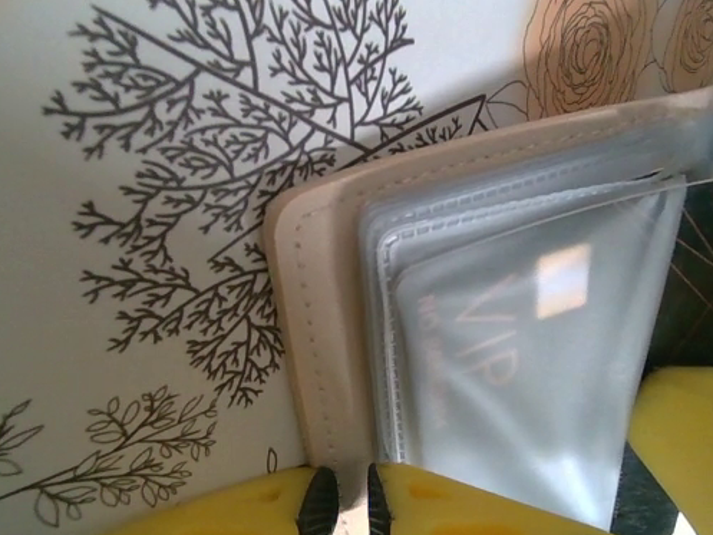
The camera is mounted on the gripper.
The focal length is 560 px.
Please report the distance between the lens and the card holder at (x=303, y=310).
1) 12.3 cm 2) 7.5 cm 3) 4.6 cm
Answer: 2
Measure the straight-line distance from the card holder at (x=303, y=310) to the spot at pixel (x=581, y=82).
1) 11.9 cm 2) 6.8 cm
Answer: 2
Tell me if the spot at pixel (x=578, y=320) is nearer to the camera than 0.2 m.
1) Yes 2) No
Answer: 1
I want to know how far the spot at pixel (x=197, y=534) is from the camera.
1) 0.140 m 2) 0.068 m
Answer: 2
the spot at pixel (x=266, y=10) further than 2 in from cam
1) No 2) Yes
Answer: 2
